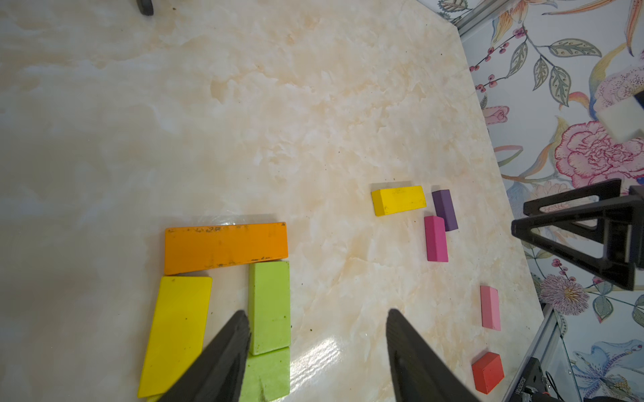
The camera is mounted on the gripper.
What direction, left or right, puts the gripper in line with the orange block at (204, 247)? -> left
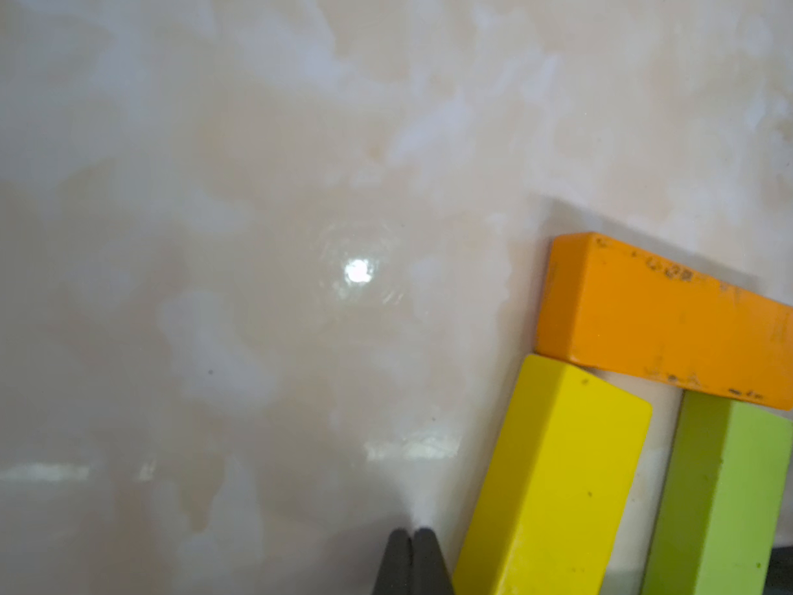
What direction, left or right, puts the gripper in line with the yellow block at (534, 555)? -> right
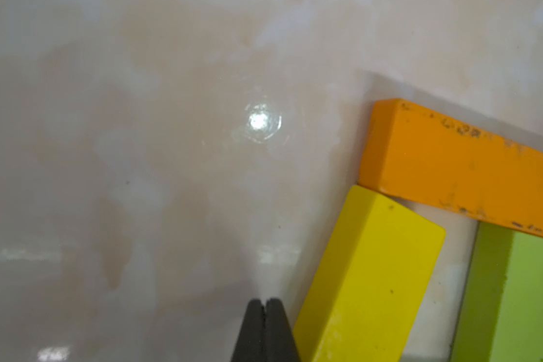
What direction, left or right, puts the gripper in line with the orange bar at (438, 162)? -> right
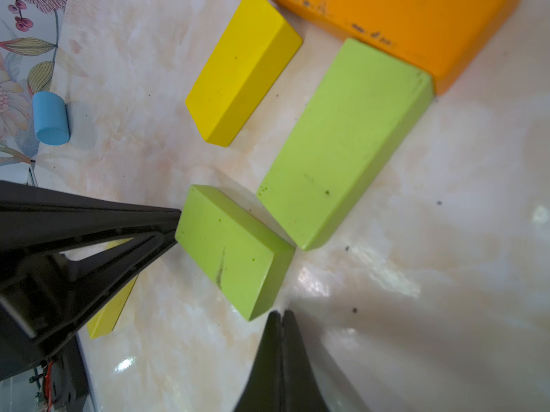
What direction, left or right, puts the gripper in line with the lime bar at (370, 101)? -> right
